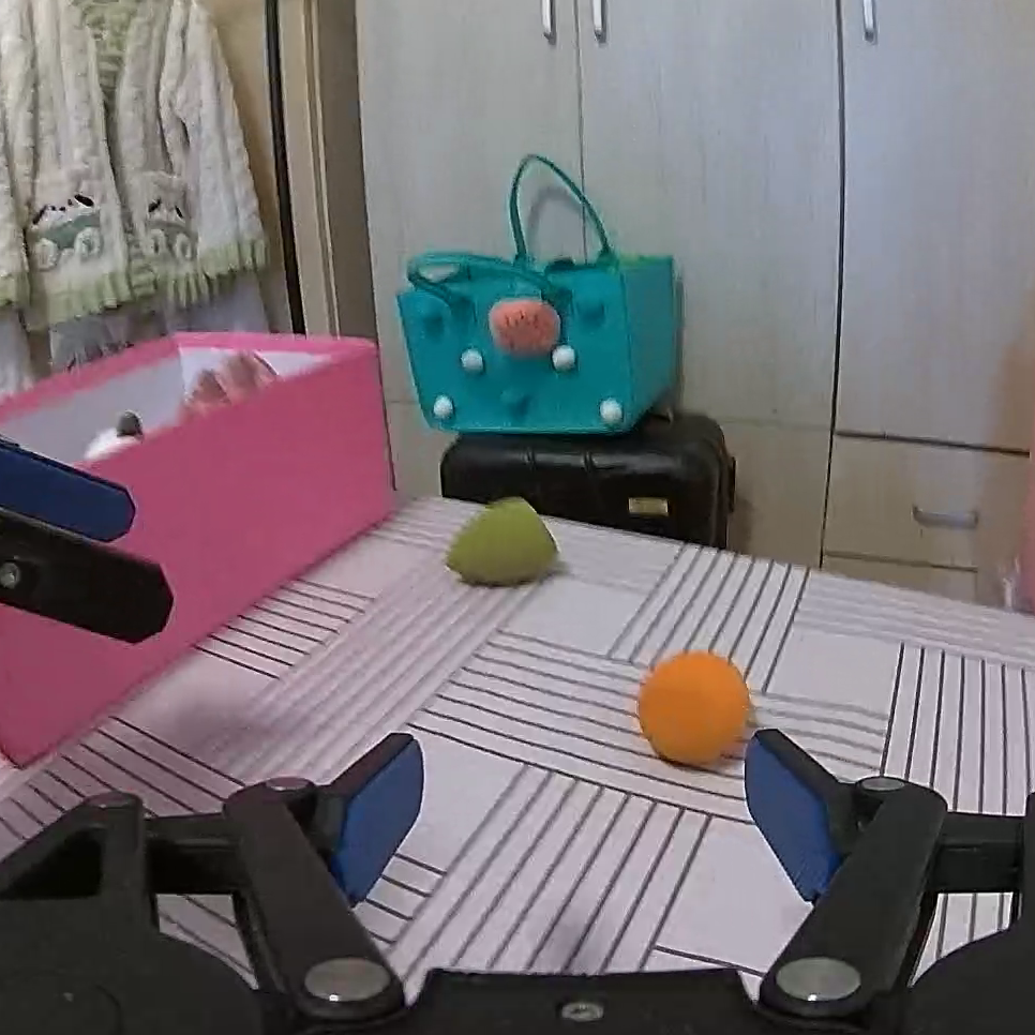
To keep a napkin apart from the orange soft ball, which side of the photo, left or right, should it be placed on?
Left
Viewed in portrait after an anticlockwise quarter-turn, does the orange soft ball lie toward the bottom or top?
Top
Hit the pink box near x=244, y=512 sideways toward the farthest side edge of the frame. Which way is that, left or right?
Right
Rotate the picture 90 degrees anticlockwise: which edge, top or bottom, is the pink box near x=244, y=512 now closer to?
Bottom
